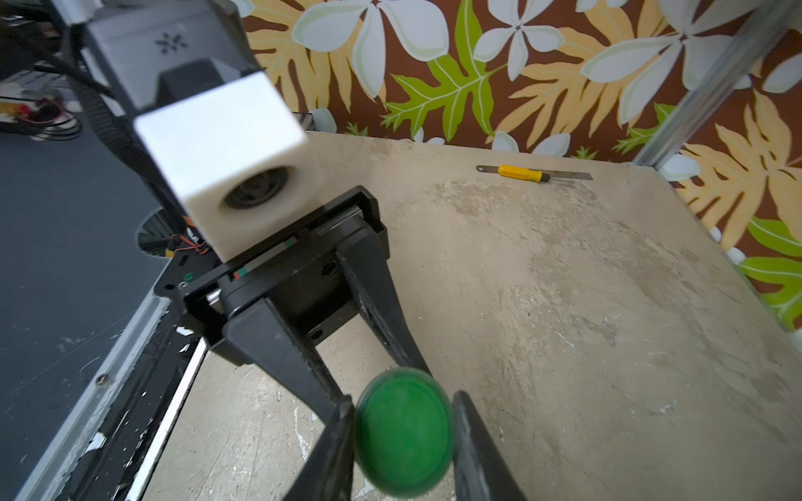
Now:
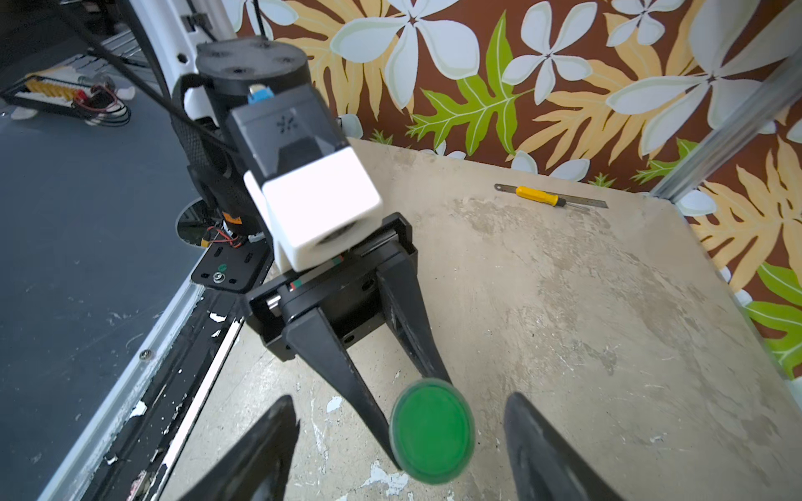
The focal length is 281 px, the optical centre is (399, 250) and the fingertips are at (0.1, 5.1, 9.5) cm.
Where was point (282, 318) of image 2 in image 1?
[225, 315]
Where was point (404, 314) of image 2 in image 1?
[370, 297]
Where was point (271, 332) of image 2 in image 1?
[216, 333]
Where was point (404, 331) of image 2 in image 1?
[373, 317]
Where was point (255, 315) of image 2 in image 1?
[191, 313]
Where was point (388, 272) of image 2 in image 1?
[349, 251]
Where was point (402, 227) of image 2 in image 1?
[366, 201]
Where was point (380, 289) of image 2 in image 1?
[344, 272]
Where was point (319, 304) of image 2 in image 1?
[268, 294]
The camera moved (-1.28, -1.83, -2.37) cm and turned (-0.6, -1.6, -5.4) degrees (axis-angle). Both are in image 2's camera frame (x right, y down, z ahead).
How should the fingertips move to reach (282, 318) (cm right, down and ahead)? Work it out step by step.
Match in image 1: (225, 315)
Lens distortion: small
With the camera's turn undone = (225, 315) rotated by (0.6, 1.6, 5.4) degrees = (231, 295)
Parallax in x = 231 − 282 = -51 px
Pixels from centre = 231 − 399 = -168 px
Depth = (focal length × move right − pixels from centre × move ahead) ÷ parallax = (281 × (-1.28) − (-168) × (-2.37)) ÷ (-51) = (-359.68 − 398.16) ÷ (-51) = -757.84 ÷ (-51) = 14.9 cm
Right of the camera ≈ -6.2 cm
Down from the camera ≈ 3.4 cm
From the fingertips = (right, down, depth) − fingertips = (-6.2, 3.4, 14.9) − (0.1, 5.1, 9.5) = (-6.3, -1.7, 5.4) cm
Between the fingers? no
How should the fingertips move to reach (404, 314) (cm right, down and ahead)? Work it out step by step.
Match in image 1: (370, 297)
Lens distortion: small, but non-square pixels can throw off triangulation
Estimated depth ≈ 14.6 cm
Right of the camera ≈ 0.3 cm
Down from the camera ≈ 3.1 cm
From the fingertips = (right, down, depth) − fingertips = (0.3, 3.1, 14.6) − (0.1, 5.1, 9.5) = (0.2, -2.0, 5.1) cm
Between the fingers? no
